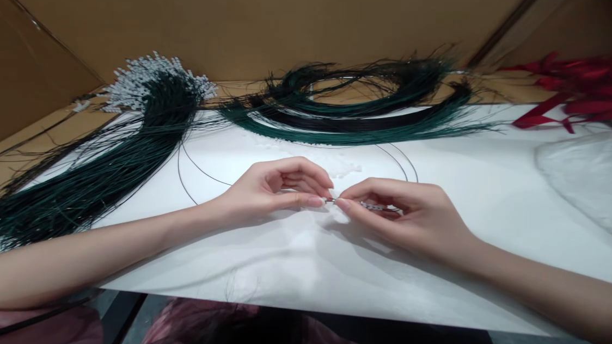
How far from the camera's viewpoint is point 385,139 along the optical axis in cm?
29.6

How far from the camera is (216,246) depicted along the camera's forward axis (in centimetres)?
16.3

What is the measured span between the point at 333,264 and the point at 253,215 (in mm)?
101

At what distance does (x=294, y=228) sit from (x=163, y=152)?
0.264m

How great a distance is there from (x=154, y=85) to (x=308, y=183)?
423 mm

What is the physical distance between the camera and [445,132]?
312 mm

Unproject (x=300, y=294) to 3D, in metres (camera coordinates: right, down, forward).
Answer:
(-0.004, 0.144, 0.139)

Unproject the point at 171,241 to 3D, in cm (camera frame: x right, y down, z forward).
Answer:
(-12.7, 8.7, 13.9)

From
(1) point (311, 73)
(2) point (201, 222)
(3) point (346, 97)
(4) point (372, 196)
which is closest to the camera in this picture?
(2) point (201, 222)

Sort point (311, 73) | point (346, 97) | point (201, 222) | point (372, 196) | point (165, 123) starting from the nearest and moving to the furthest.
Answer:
1. point (201, 222)
2. point (372, 196)
3. point (165, 123)
4. point (346, 97)
5. point (311, 73)

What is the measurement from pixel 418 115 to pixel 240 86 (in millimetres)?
403

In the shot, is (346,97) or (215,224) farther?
(346,97)

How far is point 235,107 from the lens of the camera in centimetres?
36.0

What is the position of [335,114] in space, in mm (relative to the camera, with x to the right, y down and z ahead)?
(52, -140, 344)

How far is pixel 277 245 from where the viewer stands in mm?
170

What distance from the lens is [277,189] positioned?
194 mm

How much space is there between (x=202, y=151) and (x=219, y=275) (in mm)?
240

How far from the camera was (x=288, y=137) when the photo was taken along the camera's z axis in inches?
11.73

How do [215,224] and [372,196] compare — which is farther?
[372,196]

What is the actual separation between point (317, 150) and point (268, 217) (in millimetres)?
154

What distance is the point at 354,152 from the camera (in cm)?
27.4

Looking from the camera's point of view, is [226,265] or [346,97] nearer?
[226,265]

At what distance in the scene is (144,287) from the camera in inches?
5.16
